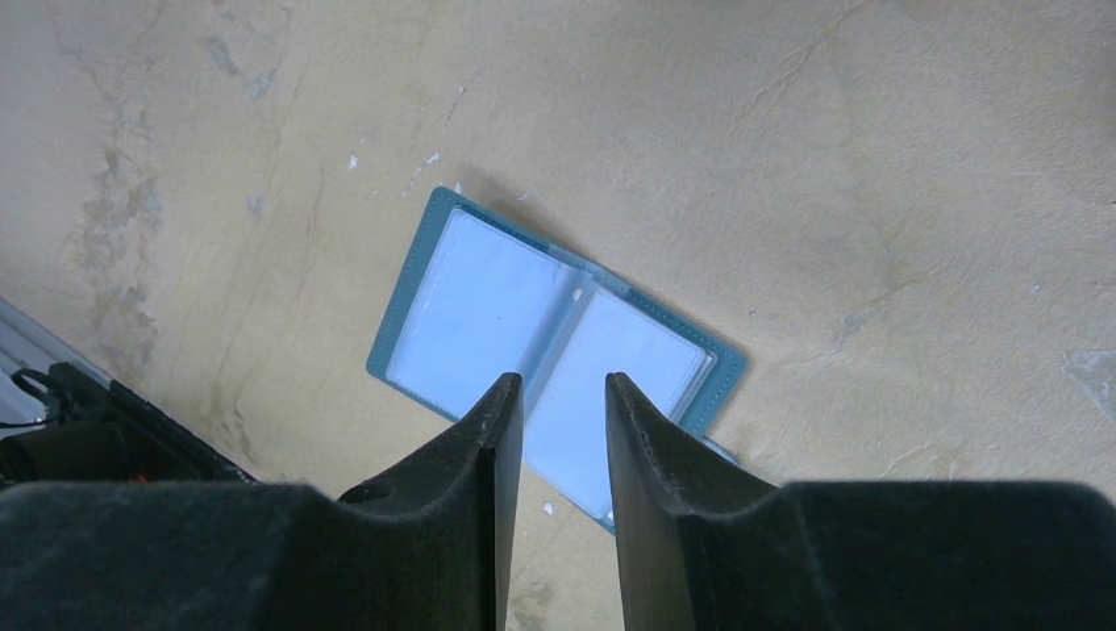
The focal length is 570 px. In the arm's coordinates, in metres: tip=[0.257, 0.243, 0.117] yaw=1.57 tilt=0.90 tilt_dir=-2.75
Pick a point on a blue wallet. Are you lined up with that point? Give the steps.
Blue wallet: at (506, 305)
Where the gripper would land if lowered straight down: (667, 342)
Error right in the picture ~ -0.073 m
Error up in the picture ~ 0.014 m
Picture right, in the arm's axes = (cos(yaw), sin(yaw)) = (cos(1.57), sin(1.57)) = (0.001, 1.000)
Picture up, in the arm's axes = (-sin(yaw), cos(yaw)) = (-1.000, 0.001)
Move = error right * picture right + error up * picture up = -0.073 * (0.001, 1.000) + 0.014 * (-1.000, 0.001) = (-0.014, -0.073) m
New position = tip + move = (0.257, 0.243) + (-0.014, -0.073) = (0.243, 0.170) m
Distance to move = sqrt((-0.014)**2 + (-0.073)**2) = 0.074 m
Lined up (within 0.02 m)? 0.074 >= 0.02, so no
